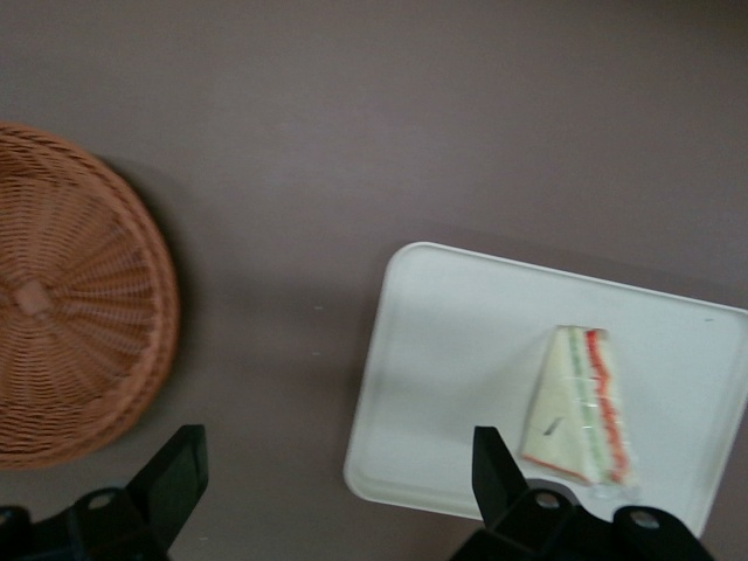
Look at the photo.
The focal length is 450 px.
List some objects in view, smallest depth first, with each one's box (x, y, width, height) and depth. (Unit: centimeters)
wrapped triangle sandwich: [521, 326, 116, 161], 37.7 cm
brown wicker basket: [0, 123, 179, 346], 41.6 cm
white plastic tray: [345, 243, 403, 292], 44.0 cm

